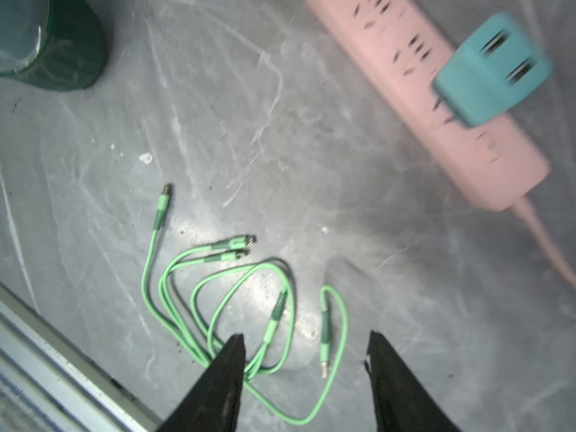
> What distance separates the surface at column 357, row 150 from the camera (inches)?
7.9 in
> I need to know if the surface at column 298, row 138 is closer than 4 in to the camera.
no
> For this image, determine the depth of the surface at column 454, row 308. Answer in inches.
7.6 in
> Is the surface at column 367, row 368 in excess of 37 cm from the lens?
no
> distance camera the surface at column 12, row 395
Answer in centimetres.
28.4 cm
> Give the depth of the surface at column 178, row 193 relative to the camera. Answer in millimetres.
235 mm
